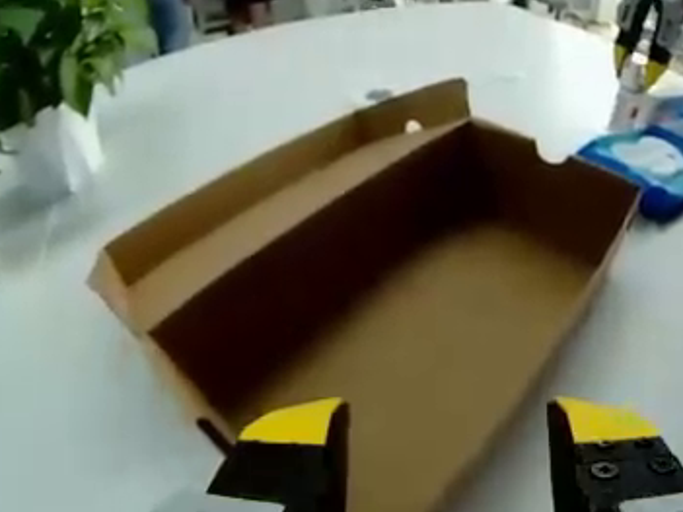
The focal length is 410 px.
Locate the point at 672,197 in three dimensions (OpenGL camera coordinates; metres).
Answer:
(0.310, 0.052, -0.297)

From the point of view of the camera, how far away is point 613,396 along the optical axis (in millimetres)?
217

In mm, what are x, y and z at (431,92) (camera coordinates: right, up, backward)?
(76, 148, -345)

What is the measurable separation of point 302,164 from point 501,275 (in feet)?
0.719

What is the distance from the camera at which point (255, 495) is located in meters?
0.075

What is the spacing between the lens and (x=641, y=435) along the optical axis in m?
0.070

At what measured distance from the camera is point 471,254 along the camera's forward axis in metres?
0.322

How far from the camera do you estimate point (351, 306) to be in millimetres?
301

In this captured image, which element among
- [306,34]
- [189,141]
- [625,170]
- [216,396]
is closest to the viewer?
[216,396]

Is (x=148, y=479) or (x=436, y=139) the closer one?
(x=148, y=479)

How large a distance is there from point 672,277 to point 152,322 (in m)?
0.389

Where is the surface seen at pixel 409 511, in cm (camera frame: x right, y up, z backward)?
(2.8, -14.0, -19.4)

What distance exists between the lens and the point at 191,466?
231mm

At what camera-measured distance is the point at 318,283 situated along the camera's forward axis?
28.1 cm

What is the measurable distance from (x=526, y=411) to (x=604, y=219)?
0.506 feet

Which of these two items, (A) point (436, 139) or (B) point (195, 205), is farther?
(B) point (195, 205)

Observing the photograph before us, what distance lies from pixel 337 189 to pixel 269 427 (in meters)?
0.194

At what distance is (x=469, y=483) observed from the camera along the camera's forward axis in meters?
0.202

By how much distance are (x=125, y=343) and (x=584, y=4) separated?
4.573 m

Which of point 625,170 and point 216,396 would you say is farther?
point 625,170

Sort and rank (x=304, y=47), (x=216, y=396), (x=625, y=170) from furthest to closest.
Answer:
(x=304, y=47)
(x=625, y=170)
(x=216, y=396)

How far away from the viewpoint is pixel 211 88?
670mm

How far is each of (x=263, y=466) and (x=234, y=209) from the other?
308mm
